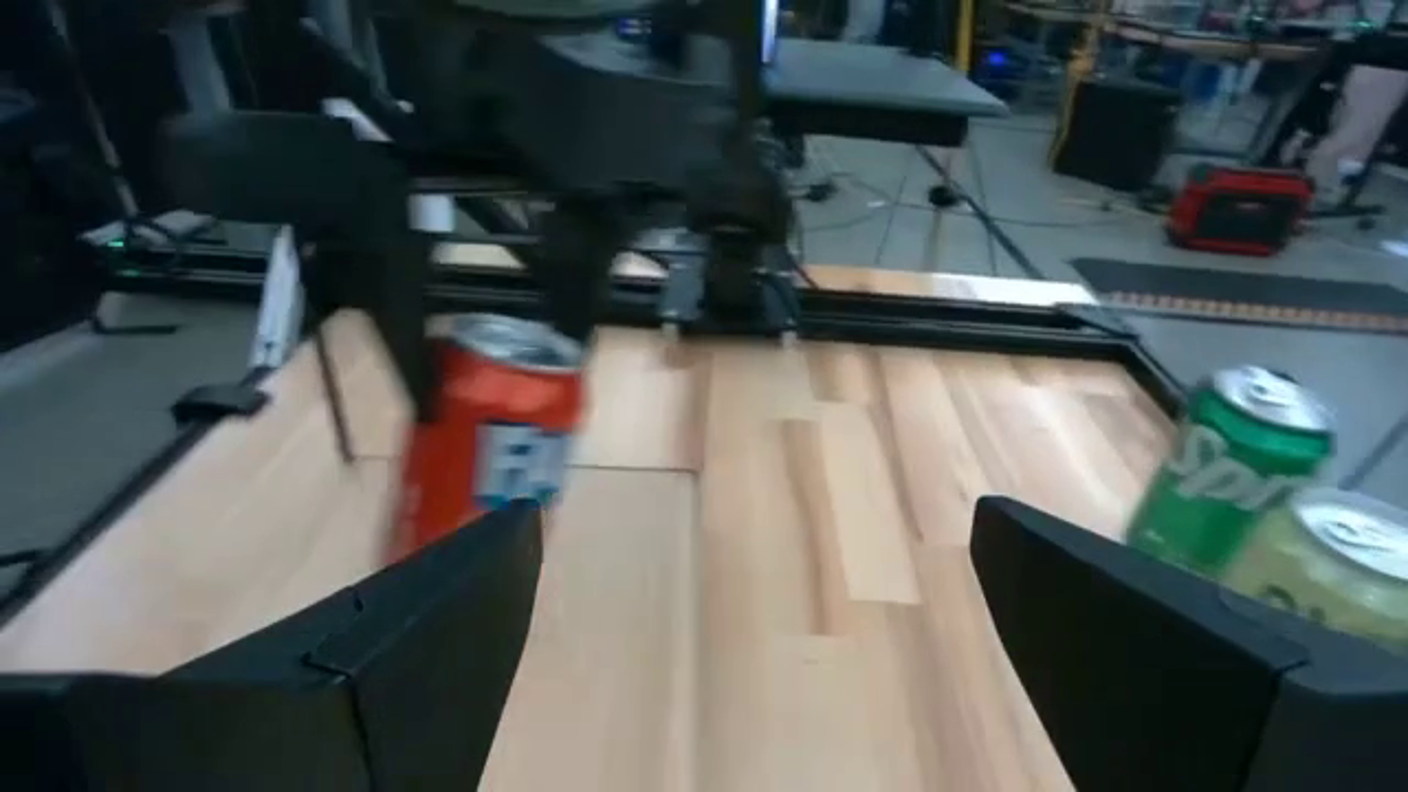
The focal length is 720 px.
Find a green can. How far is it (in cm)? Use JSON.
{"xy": [1255, 447], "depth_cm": 35.6}
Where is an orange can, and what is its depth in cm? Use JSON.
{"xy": [487, 458], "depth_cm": 25.6}
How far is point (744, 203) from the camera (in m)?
0.58
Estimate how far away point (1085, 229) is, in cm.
351.9
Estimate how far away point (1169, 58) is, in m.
4.27
